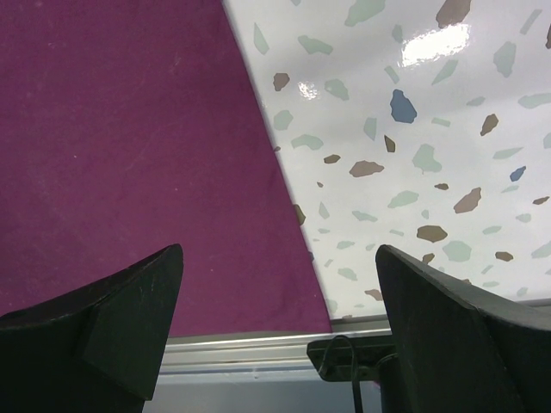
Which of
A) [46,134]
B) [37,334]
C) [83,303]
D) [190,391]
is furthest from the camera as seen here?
[190,391]

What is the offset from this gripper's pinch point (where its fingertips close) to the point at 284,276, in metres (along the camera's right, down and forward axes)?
(0.003, 0.038, 0.146)

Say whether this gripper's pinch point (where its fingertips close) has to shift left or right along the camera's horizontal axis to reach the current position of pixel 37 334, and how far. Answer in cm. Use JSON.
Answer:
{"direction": "left", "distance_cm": 4.3}

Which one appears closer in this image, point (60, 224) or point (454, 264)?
point (454, 264)

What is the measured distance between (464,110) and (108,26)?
201mm

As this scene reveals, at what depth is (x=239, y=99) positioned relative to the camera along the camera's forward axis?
0.657 ft

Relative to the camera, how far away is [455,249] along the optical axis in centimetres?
25.1

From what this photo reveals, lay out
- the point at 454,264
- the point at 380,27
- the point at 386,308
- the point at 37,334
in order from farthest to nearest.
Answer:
1. the point at 454,264
2. the point at 380,27
3. the point at 386,308
4. the point at 37,334

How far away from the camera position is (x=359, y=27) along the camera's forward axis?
16.9 centimetres

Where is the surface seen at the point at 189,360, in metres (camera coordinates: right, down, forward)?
(-0.117, 0.188, 0.425)

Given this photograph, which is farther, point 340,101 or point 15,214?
point 15,214

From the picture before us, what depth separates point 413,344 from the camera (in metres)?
0.108

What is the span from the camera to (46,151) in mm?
243

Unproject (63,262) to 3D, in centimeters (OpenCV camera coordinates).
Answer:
(-21.3, 5.0, 32.6)

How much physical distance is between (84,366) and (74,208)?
9.50 inches

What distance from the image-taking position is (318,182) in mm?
232

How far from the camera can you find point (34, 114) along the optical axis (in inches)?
8.82

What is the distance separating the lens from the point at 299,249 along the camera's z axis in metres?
0.273

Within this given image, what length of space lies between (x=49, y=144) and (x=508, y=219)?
32.4 cm

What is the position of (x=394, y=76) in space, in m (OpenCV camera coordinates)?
(0.060, -0.073, 0.181)

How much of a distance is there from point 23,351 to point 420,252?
9.85 inches

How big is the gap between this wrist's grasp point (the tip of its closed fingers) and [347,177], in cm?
9.8

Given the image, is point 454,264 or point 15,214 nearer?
point 454,264

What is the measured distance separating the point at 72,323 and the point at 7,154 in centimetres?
24.8

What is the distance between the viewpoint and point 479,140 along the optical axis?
19.7 cm

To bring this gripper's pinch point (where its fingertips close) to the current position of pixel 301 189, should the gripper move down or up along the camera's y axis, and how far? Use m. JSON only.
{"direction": "up", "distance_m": 0.033}

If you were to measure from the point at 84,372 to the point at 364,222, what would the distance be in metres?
0.204
